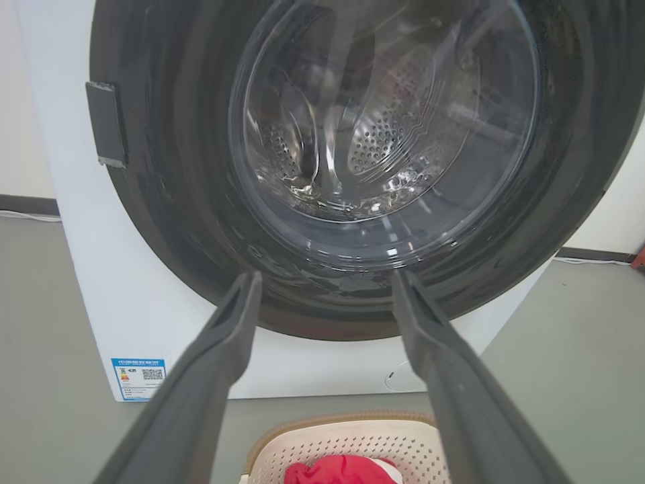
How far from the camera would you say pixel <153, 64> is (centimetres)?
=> ~22 cm
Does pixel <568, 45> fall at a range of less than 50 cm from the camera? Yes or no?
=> yes
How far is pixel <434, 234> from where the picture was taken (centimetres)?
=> ~38 cm
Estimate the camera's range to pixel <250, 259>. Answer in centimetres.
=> ~35 cm
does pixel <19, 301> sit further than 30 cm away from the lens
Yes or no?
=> yes
